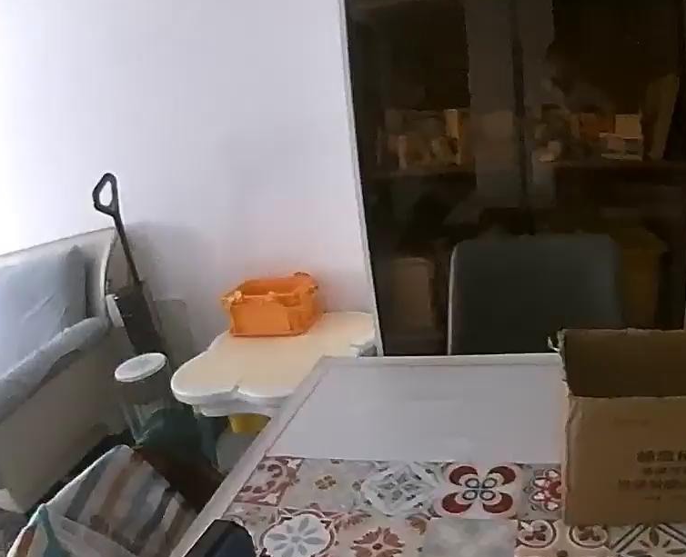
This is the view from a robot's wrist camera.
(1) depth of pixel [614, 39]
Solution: approximately 1.16 meters
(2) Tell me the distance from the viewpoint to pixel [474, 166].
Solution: approximately 1.39 meters
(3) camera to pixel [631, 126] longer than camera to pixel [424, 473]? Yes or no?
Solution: yes
